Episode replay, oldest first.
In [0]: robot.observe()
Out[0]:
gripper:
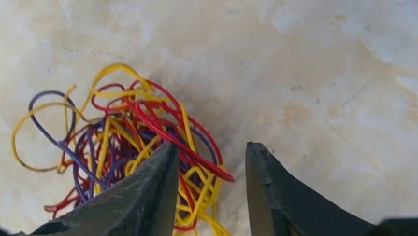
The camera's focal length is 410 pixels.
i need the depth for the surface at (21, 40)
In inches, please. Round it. 11
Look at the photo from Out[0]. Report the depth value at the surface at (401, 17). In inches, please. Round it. 8
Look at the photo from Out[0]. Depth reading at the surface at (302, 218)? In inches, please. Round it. 3
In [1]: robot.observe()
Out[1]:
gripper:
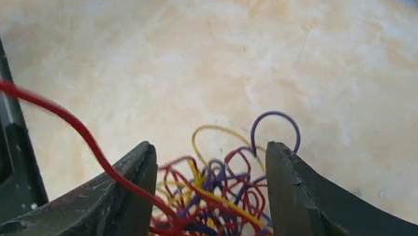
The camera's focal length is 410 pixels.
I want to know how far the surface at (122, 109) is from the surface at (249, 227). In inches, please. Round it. 5
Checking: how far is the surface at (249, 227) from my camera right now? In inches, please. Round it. 9
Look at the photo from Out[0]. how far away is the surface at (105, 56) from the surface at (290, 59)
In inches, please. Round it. 5
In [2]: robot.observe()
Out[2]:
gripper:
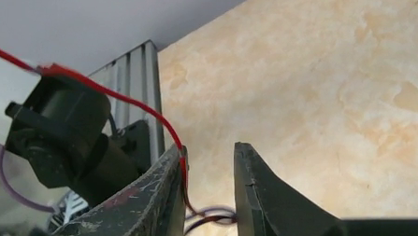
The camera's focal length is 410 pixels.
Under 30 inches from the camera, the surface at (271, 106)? yes
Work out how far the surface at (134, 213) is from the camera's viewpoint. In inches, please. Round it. 3
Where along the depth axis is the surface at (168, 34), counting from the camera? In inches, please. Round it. 27
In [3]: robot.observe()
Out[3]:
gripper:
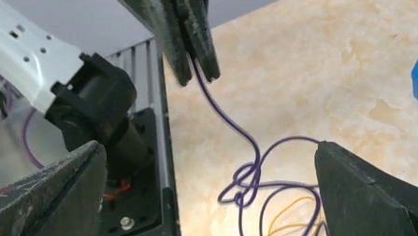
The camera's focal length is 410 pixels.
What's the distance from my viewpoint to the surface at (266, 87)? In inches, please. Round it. 21
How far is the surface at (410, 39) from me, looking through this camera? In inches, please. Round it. 19
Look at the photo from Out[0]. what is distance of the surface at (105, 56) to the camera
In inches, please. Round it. 10
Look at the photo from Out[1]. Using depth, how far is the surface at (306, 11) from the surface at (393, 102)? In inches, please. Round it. 4
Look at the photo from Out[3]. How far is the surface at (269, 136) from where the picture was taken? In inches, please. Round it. 18
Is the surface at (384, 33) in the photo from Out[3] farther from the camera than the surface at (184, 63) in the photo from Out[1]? yes
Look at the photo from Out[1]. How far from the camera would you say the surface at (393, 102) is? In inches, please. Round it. 9
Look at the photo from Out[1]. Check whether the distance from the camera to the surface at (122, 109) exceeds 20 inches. no
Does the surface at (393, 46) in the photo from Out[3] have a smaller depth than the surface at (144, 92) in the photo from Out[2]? yes
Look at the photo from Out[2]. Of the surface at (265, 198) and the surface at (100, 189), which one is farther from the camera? surface at (100, 189)
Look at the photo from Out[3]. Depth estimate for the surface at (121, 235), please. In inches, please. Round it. 17
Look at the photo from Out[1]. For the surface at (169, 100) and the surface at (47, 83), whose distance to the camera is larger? surface at (47, 83)
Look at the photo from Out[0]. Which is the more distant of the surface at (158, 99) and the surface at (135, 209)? surface at (158, 99)
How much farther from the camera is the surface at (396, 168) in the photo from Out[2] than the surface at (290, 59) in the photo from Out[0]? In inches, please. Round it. 3
